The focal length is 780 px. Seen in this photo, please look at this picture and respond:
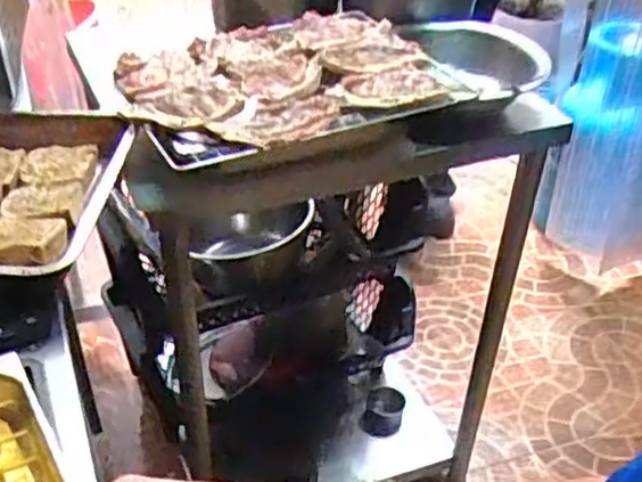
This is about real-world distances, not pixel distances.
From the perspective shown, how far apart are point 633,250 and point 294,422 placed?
45.62 inches

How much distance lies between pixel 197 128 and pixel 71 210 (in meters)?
0.17

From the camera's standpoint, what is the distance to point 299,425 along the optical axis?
4.977ft

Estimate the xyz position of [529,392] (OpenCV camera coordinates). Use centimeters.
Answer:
(47.6, 35.0, 179.1)

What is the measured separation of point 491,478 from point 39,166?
115.5 cm

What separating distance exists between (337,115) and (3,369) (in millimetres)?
487

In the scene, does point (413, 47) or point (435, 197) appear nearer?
point (413, 47)

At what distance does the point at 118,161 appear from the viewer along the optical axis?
0.92 meters

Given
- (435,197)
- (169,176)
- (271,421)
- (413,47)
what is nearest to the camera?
(169,176)

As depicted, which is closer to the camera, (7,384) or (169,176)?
(7,384)

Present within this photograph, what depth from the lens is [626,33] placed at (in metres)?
1.99

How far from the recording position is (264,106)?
0.92 meters

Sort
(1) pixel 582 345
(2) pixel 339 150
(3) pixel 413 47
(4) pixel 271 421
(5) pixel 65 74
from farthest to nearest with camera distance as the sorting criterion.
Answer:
(1) pixel 582 345, (4) pixel 271 421, (5) pixel 65 74, (3) pixel 413 47, (2) pixel 339 150

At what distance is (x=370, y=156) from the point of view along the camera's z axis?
1.00 metres

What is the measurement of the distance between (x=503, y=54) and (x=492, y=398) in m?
0.87

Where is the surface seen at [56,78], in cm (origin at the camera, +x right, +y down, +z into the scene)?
(-46.4, -28.1, 137.1)

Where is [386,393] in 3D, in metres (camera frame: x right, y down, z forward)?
(0.136, 0.322, 1.621)

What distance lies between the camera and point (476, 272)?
2171mm

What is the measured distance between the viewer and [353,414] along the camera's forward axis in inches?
62.54

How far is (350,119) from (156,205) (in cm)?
24.5

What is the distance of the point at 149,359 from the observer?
1.33 m

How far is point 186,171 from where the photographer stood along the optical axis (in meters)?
0.85

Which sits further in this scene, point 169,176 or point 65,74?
point 65,74
